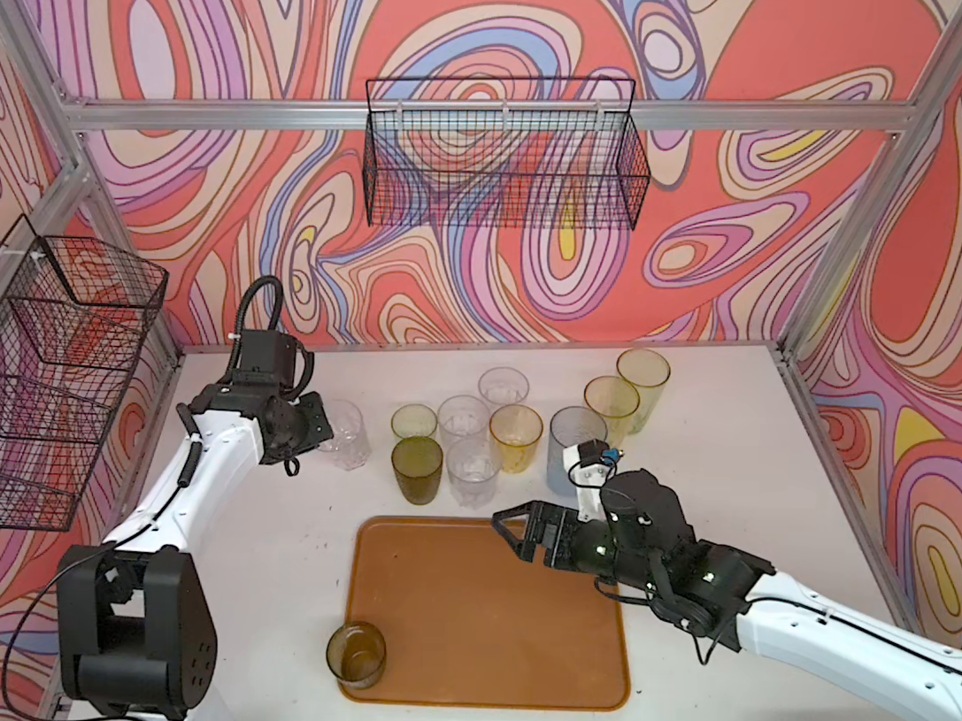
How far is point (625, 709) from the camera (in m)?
0.827
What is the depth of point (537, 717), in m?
0.822
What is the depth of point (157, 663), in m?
0.462
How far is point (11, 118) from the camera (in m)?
0.828
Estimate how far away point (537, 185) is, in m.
1.029
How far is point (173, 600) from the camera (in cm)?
45.4
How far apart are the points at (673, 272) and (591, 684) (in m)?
0.709
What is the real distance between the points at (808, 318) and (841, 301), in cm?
7.9
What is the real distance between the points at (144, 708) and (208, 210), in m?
0.799
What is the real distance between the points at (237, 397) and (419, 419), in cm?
43.1
